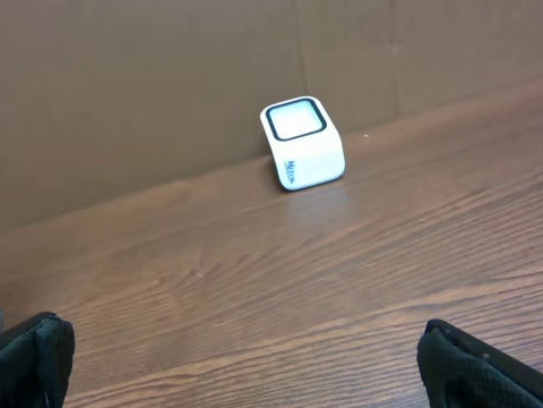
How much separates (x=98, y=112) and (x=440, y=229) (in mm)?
512

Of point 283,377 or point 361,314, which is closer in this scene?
point 283,377

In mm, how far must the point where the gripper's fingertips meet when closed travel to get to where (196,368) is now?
224

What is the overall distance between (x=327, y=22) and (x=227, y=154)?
10.09 inches

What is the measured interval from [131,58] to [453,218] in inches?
18.96

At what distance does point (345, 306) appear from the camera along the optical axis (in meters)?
0.316

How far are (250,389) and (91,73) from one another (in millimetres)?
503

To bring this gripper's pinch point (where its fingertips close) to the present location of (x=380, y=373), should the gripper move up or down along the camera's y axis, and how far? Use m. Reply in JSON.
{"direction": "down", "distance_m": 0.083}

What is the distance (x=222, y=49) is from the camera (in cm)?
55.0

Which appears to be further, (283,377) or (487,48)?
(487,48)

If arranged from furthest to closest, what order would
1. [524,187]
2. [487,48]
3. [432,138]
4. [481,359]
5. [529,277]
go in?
[487,48] → [432,138] → [524,187] → [529,277] → [481,359]

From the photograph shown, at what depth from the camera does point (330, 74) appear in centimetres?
59.2

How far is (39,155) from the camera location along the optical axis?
1.918 ft

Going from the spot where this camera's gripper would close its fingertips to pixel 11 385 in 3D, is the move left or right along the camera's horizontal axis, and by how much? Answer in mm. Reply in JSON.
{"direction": "left", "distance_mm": 46}

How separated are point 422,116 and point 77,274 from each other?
0.574m

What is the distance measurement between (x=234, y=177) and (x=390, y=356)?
37.9cm

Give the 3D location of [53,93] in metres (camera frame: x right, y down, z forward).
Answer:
(-0.338, -0.171, 0.543)

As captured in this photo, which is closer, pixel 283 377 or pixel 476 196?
pixel 283 377

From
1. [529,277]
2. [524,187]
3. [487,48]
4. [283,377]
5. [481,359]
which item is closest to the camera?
[481,359]

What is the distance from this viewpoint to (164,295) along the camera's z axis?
1.225 feet

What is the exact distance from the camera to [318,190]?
0.491 m

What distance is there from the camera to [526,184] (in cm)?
40.9

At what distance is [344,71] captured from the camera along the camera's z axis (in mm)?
594

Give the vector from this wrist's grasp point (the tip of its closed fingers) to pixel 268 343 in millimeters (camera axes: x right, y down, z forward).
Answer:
(6, 79, 203)

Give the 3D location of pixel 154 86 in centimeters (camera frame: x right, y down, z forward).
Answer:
(-18.3, -18.3, 56.2)

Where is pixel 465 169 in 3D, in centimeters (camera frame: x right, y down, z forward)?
(23.2, -4.1, 45.9)

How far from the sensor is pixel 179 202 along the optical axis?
21.68 inches
